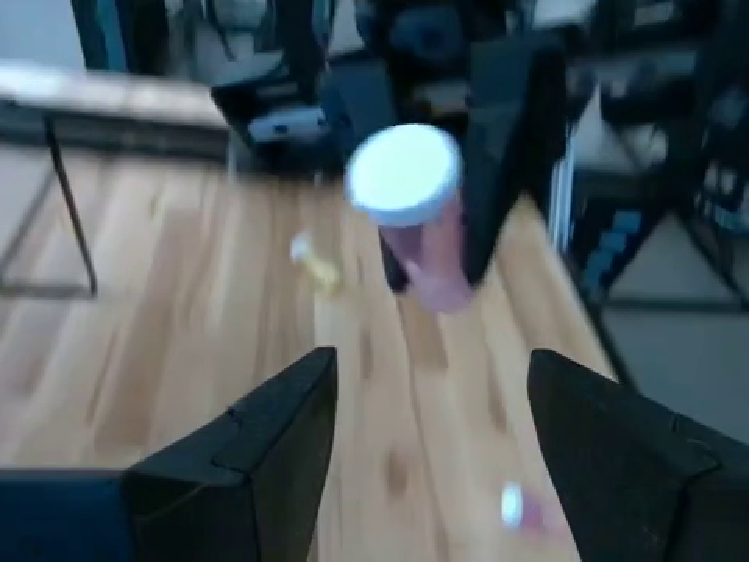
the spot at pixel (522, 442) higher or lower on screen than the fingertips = lower
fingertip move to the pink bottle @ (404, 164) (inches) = 0 left, then 1 up, then 3 forward
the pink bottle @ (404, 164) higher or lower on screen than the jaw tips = higher
